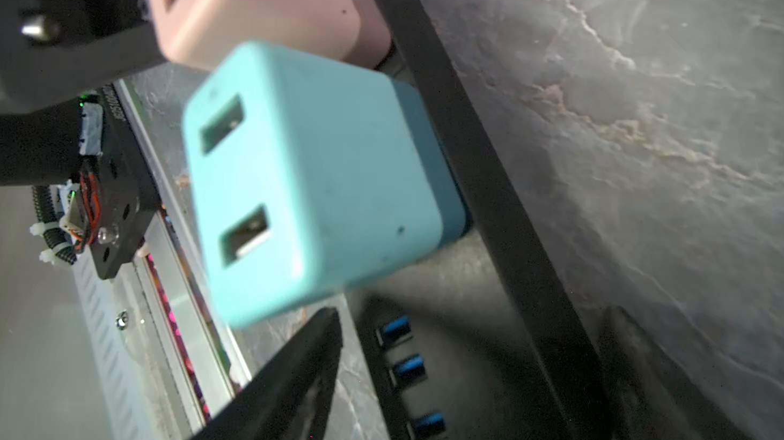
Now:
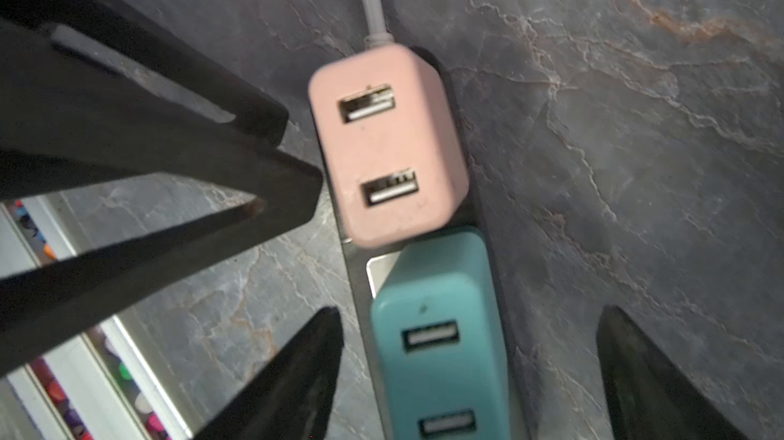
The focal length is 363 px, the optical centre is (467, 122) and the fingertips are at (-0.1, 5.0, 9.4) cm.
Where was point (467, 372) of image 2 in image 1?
[250, 164]
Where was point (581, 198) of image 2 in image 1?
[578, 54]
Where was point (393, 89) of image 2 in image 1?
out of view
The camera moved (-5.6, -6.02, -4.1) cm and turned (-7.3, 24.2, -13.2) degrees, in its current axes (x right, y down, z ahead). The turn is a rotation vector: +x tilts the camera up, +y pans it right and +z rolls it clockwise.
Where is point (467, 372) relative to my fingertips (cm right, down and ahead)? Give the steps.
Match in image 1: (250, 164)
Lens distortion: small
Without the rotation = (250, 164) rotated by (7.3, -24.2, 13.2) degrees = (-53, 26)
Parallax in x = -53 - 467 = -520 px
Pixels from centre = -53 - 467 = -520 px
Depth = (focal length * move right - pixels from centre * move ahead) / parallax = (363 * (-5.6) - (-520) * (-4.1)) / (-520) = (-2032.8 - 2132) / (-520) = -4164.8 / (-520) = 8.0 cm
Right of the camera ~ 0.0 cm
Down from the camera ~ 5.2 cm
Offset = (right, down, depth) - fingertips = (0.0, 5.2, 8.0) - (-0.1, 5.0, 9.4) = (0.1, 0.2, -1.4) cm
Between the fingers? yes
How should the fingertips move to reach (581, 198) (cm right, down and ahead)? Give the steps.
Match in image 1: (578, 54)
Lens distortion: small
Without the rotation = (578, 54) rotated by (7.3, -24.2, 13.2) degrees = (441, 18)
Parallax in y = 18 - 198 = -180 px
Pixels from centre = 18 - 122 = -104 px
Depth = (focal length * move down - pixels from centre * move ahead) / parallax = (363 * (-6.02) - (-104) * (-4.1)) / (-180) = (-2185.26 - 426.4) / (-180) = -2611.66 / (-180) = 14.5 cm
Right of the camera ~ 4.6 cm
Down from the camera ~ 2.9 cm
Offset = (right, down, depth) - fingertips = (4.6, 2.9, 14.5) - (-0.1, 5.0, 9.4) = (4.7, -2.1, 5.1) cm
Between the fingers? no
